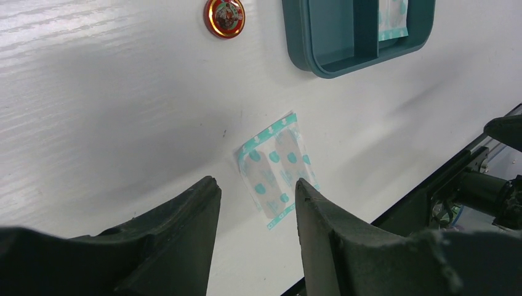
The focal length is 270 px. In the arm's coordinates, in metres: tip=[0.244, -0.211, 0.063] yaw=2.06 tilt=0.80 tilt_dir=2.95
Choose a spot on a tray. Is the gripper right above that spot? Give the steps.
Tray: at (336, 46)
Going straight down, the gripper lands at: (217, 154)
Error right in the picture ≈ 0.112 m
Error up in the picture ≈ 0.079 m
Picture right, in the arm's axes = (cos(yaw), sin(yaw)) = (cos(2.06), sin(2.06)) = (-0.470, 0.883)
Picture up, in the arm's axes = (-sin(yaw), cos(yaw)) = (-0.883, -0.470)
Move = error right · picture right + error up · picture up = 0.112 · (-0.470, 0.883) + 0.079 · (-0.883, -0.470) = (-0.122, 0.062) m
New position = tip + move = (0.244, -0.211) + (-0.122, 0.062) = (0.122, -0.149) m
Length of the move = √((-0.122)² + 0.062²) = 0.137 m
Lined up (within 0.02 m)? 0.137 ≥ 0.02, so no
